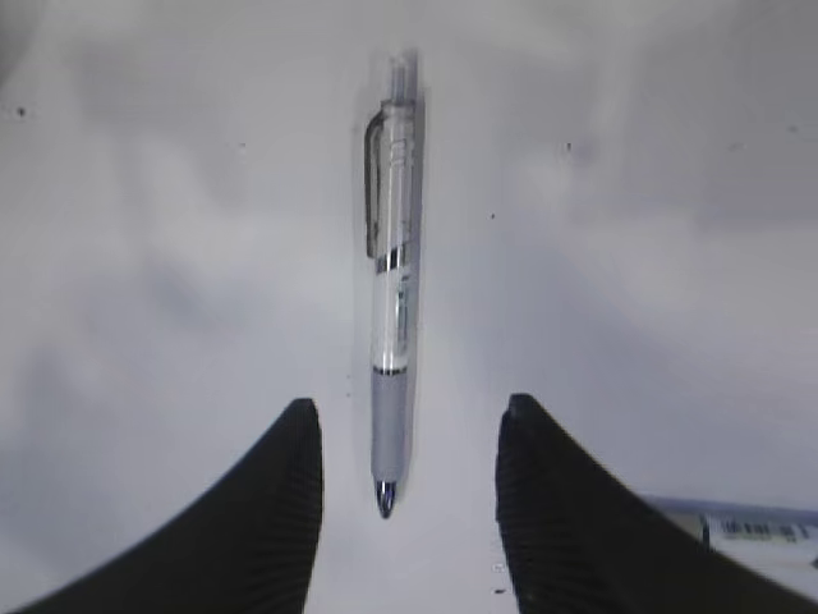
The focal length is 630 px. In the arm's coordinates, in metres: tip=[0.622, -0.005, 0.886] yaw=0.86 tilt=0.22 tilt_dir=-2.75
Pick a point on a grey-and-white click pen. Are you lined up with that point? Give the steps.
Grey-and-white click pen: at (393, 288)
Spot straight below the gripper: (454, 273)
Offset right in the picture: about -0.020 m
Offset up in the picture: about -0.005 m
Picture right, in the arm's axes = (cos(yaw), sin(yaw)) = (cos(0.86), sin(0.86)) = (0.652, 0.758)
Picture up, in the arm's axes = (-sin(yaw), cos(yaw)) = (-0.758, 0.652)
Move = offset right * picture right + offset up * picture up = -0.020 * (0.652, 0.758) + (-0.005) * (-0.758, 0.652) = (-0.009, -0.018) m
New position = tip + move = (0.622, -0.005) + (-0.009, -0.018) = (0.613, -0.023) m
Distance to move = sqrt((-0.009)^2 + (-0.018)^2) = 0.02012 m
Lined up (within 0.02 m)? 0.02012 >= 0.02, so no
